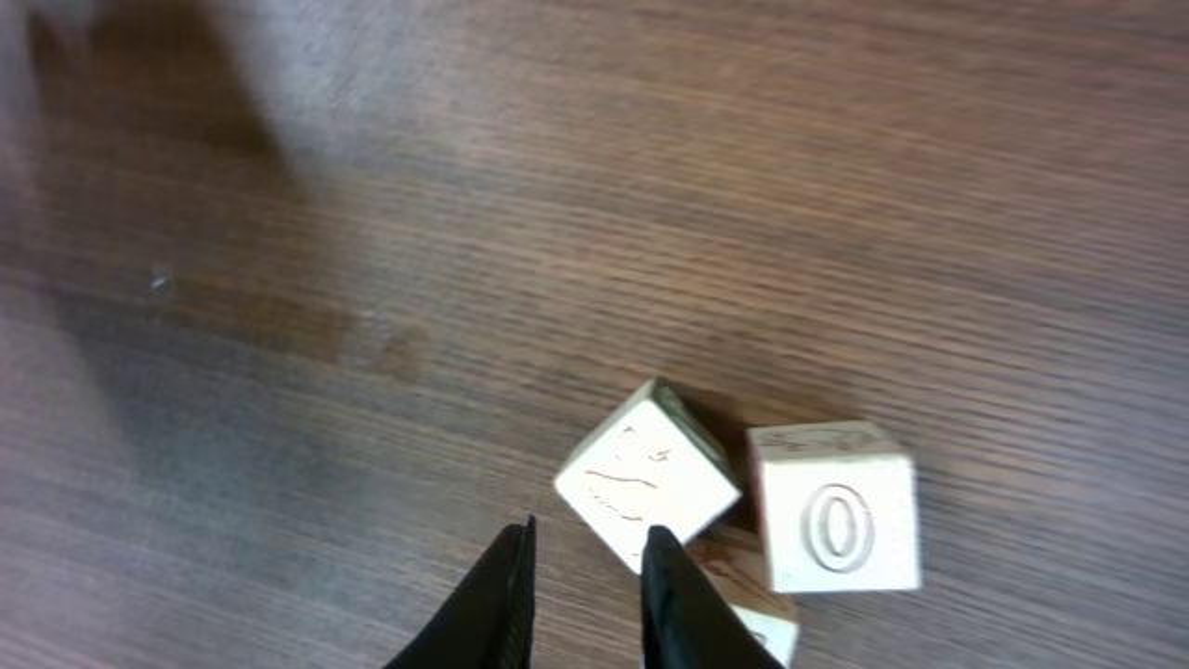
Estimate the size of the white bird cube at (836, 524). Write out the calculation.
Actual size ~ 3.6 cm
Endpoints: (829, 424), (841, 589)
Size in pixels = sqrt((841 - 829)**2 + (589 - 424)**2) = 165 px
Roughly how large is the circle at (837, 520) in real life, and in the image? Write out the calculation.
Actual size ~ 1.9 cm
Endpoints: (837, 484), (837, 571)
Size in pixels = 571 - 484 = 87 px
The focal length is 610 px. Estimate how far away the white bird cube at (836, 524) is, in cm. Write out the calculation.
Distance from the camera = focal length * actual size / size in pixels = 610 * 3.6 / 165 = 13.3 cm
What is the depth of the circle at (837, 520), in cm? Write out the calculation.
Distance from the camera = focal length * actual size / size in pixels = 610 * 1.9 / 87 = 13.3 cm
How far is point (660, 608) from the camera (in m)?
0.07
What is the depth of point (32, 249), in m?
0.19
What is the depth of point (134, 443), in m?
0.19
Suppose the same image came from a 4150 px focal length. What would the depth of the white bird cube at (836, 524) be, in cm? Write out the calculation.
Distance from the camera = focal length * actual size / size in pixels = 4150 * 3.6 / 165 = 90.5 cm
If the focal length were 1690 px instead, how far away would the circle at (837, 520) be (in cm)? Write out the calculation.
Distance from the camera = focal length * actual size / size in pixels = 1690 * 1.9 / 87 = 36.9 cm
